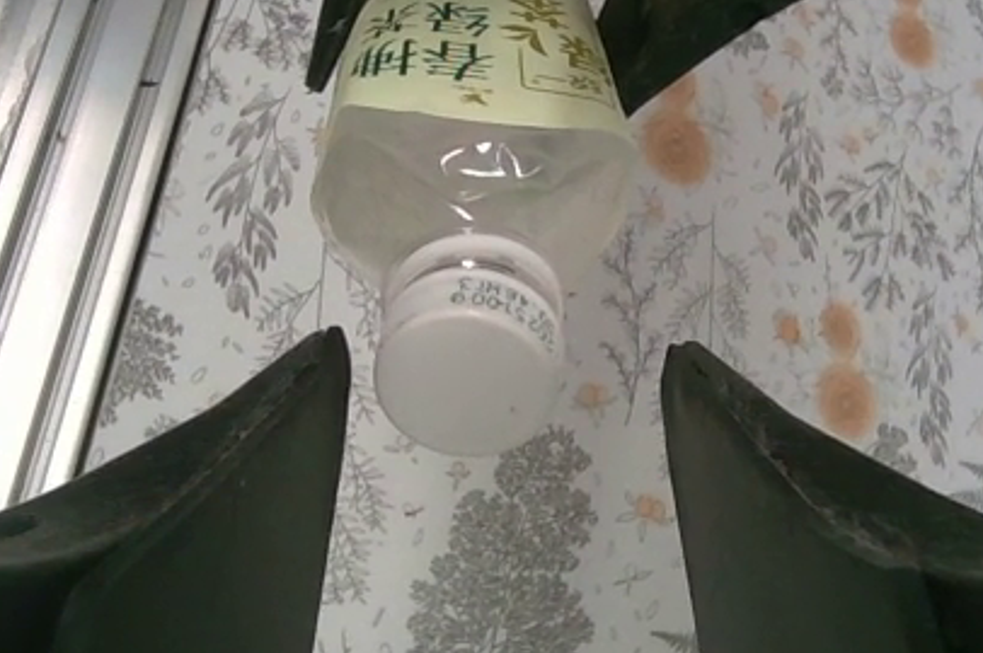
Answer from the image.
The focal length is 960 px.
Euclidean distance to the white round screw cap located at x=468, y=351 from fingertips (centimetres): 0.6
